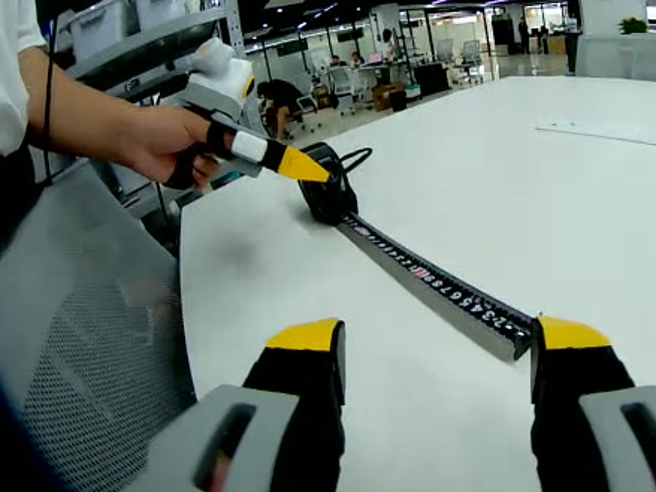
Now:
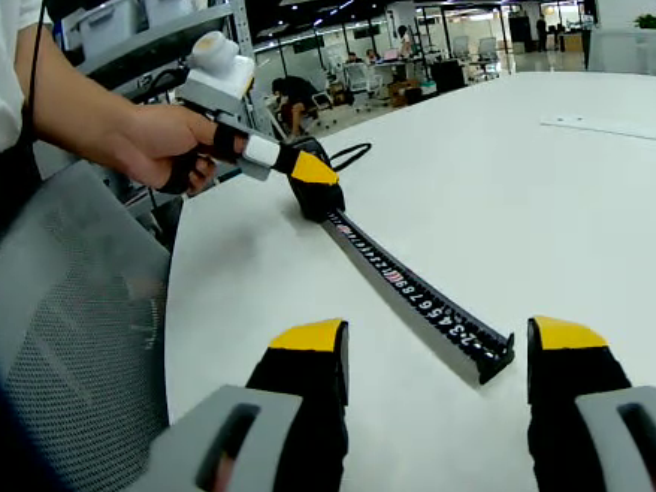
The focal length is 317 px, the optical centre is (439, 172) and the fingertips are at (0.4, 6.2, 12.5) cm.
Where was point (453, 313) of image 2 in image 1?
[483, 301]
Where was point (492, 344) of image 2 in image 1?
[522, 324]
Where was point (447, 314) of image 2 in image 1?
[477, 302]
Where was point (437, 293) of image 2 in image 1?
[464, 285]
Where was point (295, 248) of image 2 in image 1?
[309, 249]
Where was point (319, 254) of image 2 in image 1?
[336, 254]
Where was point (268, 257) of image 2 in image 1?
[285, 258]
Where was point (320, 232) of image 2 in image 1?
[335, 233]
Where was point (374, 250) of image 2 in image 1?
[396, 249]
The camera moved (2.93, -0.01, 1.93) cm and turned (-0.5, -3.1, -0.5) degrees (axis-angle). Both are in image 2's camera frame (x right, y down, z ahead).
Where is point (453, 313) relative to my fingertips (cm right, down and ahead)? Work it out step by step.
Match in image 1: (483, 301)
Lens distortion: small
Corrected for the turn = (483, 301) rotated by (0.5, 3.1, 0.5) degrees = (499, 299)
Disparity in x = 499 − 453 = 46 px
Pixels from centre = 499 − 439 = 60 px
Depth = (focal length × move right − pixels from centre × move ahead) / disparity = (317 × 2.93 − 60 × 1.93) / 46 = (928.81 − 115.8) / 46 = 813.01 / 46 = 17.7 cm
Right of the camera ≈ 0.8 cm
Down from the camera ≈ 8.4 cm
Offset = (right, down, depth) − fingertips = (0.8, 8.4, 17.7) − (0.4, 6.2, 12.5) = (0.4, 2.2, 5.2) cm
Between the fingers? no
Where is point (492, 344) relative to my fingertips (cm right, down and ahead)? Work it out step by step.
Match in image 1: (522, 324)
Lens distortion: too large to triangulate
Estimated depth ≈ 14.0 cm
Right of the camera ≈ 2.6 cm
Down from the camera ≈ 8.6 cm
Offset = (right, down, depth) − fingertips = (2.6, 8.6, 14.0) − (0.4, 6.2, 12.5) = (2.2, 2.4, 1.5) cm
Between the fingers? no
